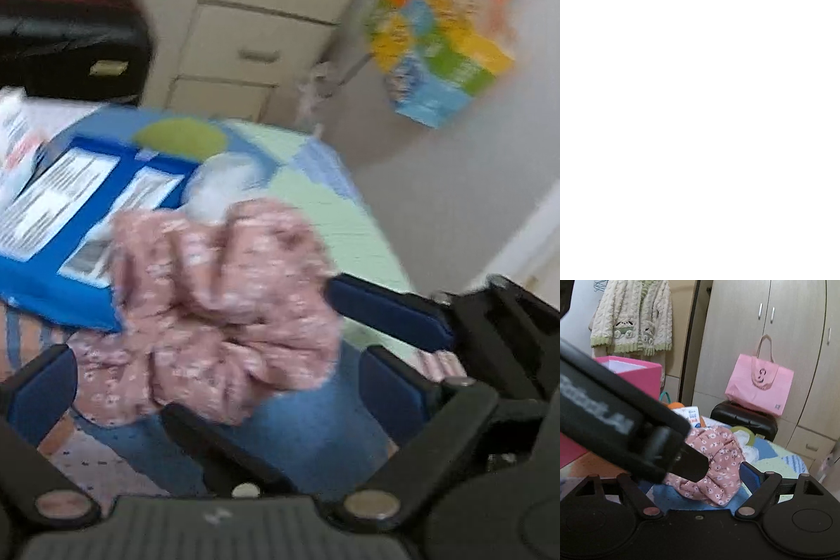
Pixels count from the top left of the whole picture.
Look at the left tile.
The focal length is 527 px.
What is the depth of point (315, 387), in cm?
21.9
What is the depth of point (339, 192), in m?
0.372
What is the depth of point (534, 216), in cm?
71.3
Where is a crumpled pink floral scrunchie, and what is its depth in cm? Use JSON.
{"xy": [223, 309], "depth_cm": 18.5}
